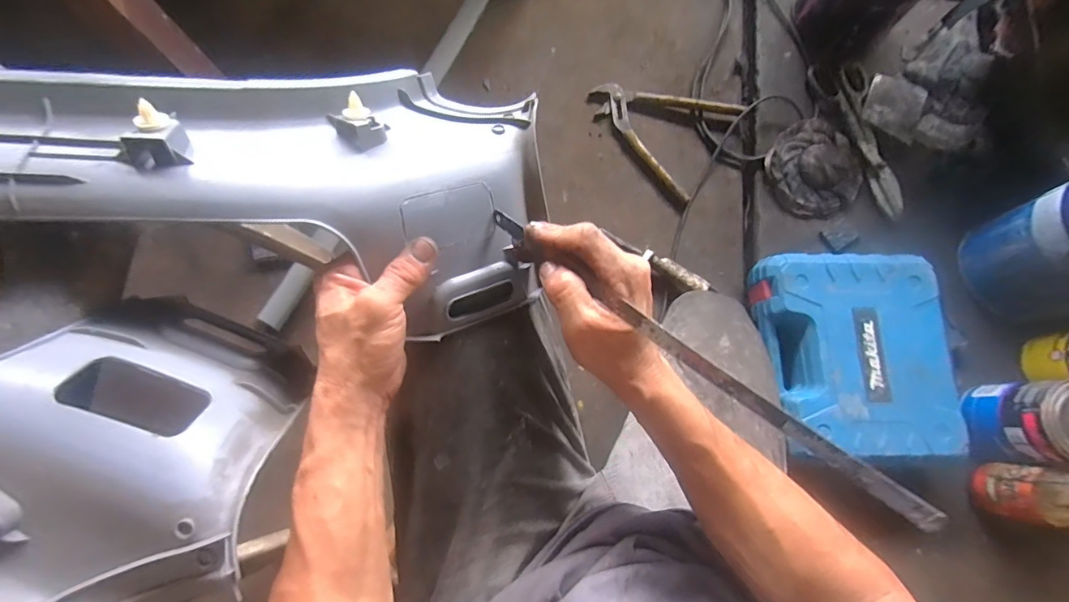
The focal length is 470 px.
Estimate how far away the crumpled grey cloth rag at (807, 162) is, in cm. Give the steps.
Opposite edges: (813, 116), (813, 219)
Physical span parallel to the image plane ≈ 16.2 cm
Span in pixels = 219 - 116 = 103 px
Distance = focal length · physical span / span in pixels = 470 · 16.2 / 103 = 73.9 cm
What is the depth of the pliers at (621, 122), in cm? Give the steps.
Opposite edges: (586, 98), (747, 109)
Physical span parallel to the image plane ≈ 26.1 cm
Span in pixels = √((747 - 586)² + (109 - 98)²) = 161 px
Distance = focal length · physical span / span in pixels = 470 · 26.1 / 161 = 76.2 cm
